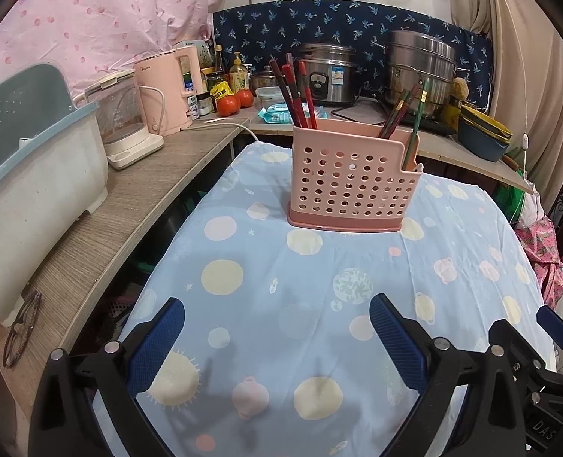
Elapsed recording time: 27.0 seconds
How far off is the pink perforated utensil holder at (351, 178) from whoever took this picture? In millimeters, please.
Somewhere near 278 millimetres.
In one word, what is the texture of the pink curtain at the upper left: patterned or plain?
Patterned
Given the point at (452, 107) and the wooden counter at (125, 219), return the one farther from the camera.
My answer is the point at (452, 107).
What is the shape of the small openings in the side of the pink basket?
Round holes
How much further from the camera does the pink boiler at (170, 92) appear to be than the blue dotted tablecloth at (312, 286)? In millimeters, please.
The gap is 217 millimetres.
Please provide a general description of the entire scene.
The scene shows a kitchen area with a cloth-covered table in the centre, on which a pink basket holding several slender items has been placed. Counters along the left and back hold a kettle, metal pots, bowls, bottles and other kitchen items. Black and blue gripper fingers are visible at the lower edges of the photo.
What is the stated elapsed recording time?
The stated elapsed recording time is 27.0 seconds.
